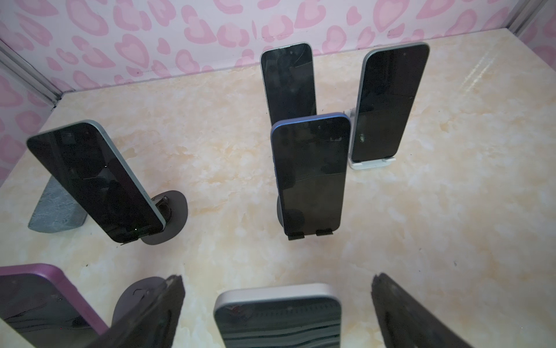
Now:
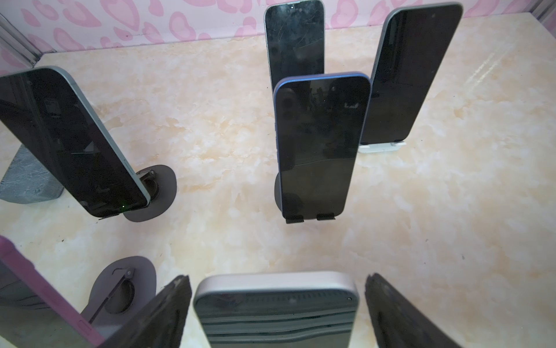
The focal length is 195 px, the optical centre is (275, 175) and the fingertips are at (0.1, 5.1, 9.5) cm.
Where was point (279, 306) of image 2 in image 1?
[287, 319]
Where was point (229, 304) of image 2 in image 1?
[239, 319]
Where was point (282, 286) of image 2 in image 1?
[281, 297]
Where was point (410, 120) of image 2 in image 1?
[397, 138]
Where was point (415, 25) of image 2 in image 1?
[390, 61]
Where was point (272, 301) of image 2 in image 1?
[280, 316]
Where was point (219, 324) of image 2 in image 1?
[233, 340]
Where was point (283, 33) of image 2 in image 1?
[277, 72]
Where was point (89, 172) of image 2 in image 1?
[110, 201]
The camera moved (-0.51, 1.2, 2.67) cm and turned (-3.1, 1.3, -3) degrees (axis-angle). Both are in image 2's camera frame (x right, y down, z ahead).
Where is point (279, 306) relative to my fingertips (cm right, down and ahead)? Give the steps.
Same point in image 1: (287, 319)
Lens distortion: small
Without the rotation = (287, 319) rotated by (3.1, -1.3, 3) degrees = (275, 304)
Shift in x = 275 - 279 = -4 px, too small to triangulate
Estimated depth ~ 8.2 cm
Right of the camera ~ 0.2 cm
Down from the camera ~ 5.1 cm
From the fingertips = (right, down, depth) - fingertips = (0.2, 5.1, 8.2) - (0.1, 5.1, 9.5) = (0.1, 0.0, -1.3) cm
Between the fingers? yes
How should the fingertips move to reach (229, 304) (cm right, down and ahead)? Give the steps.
Same point in image 1: (239, 319)
Lens distortion: small
Without the rotation = (239, 319) rotated by (3.1, -1.3, 3) degrees = (229, 302)
Shift in y = 302 - 304 = -2 px, too small to triangulate
Estimated depth ~ 8.1 cm
Right of the camera ~ -1.9 cm
Down from the camera ~ 5.0 cm
From the fingertips = (right, down, depth) - fingertips = (-1.9, 5.0, 8.1) - (0.1, 5.1, 9.5) = (-2.0, -0.1, -1.4) cm
Between the fingers? yes
